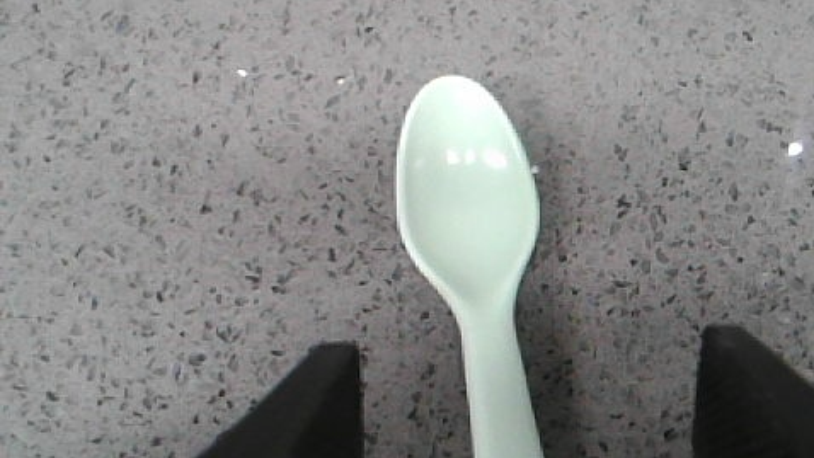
How far must I translate sideways so my jaws align with the pale mint-green spoon?
=> 0.012 m left
how far forward along the gripper's pointing direction is the pale mint-green spoon relative to the finger tips
A) 0.153 m
B) 0.077 m
=> B) 0.077 m
